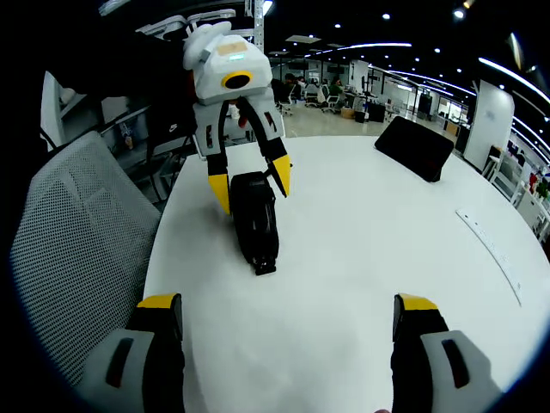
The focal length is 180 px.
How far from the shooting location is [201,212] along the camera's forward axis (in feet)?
0.923

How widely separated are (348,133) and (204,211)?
10.979 feet

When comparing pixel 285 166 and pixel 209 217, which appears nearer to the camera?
pixel 285 166

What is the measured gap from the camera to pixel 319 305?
0.549ft

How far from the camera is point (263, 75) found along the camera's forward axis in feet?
0.438

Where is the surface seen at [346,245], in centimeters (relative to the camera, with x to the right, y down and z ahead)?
(8.5, 4.5, 22.6)

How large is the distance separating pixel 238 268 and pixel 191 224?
116 mm

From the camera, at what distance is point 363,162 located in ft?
1.374

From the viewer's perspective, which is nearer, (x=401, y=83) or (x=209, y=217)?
(x=209, y=217)

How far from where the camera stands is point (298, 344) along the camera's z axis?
13.6cm

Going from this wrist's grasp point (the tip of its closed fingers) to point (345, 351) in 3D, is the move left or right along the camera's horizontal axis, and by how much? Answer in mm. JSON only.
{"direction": "right", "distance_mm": 56}

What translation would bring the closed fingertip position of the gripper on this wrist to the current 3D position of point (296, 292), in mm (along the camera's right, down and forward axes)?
(12, 24, 55)

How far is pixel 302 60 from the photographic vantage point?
4.332 m

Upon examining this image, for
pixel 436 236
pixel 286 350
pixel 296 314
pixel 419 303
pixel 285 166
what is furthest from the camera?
pixel 436 236

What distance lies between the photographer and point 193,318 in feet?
0.495

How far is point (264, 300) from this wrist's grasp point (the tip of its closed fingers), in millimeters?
61

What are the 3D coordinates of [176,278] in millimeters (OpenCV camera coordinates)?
(-130, 83, 187)

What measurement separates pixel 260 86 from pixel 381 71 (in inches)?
258.56

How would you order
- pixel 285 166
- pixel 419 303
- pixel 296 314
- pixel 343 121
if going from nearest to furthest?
pixel 419 303, pixel 296 314, pixel 285 166, pixel 343 121

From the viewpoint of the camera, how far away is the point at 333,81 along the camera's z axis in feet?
15.043

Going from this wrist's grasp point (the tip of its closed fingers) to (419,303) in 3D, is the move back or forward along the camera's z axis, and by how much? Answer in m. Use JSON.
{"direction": "back", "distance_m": 0.052}

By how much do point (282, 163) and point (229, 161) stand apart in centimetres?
27.1

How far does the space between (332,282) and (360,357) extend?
9.2cm

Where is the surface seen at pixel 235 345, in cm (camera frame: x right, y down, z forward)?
(-4.4, 12.7, 13.4)

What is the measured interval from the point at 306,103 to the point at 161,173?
4.857 m

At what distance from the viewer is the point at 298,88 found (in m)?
4.415

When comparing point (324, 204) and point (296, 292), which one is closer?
point (296, 292)
